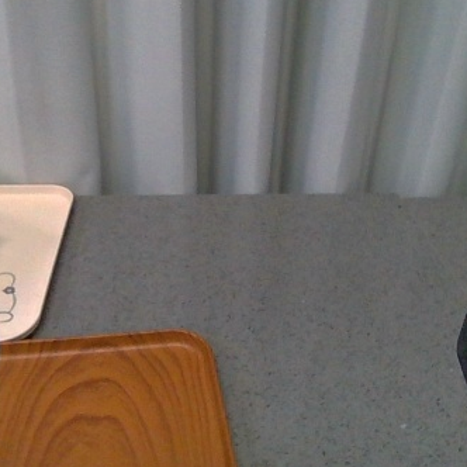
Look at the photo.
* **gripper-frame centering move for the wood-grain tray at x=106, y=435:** left by 5.6 centimetres, then down by 28.1 centimetres
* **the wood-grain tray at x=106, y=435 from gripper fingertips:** 34.3 centimetres
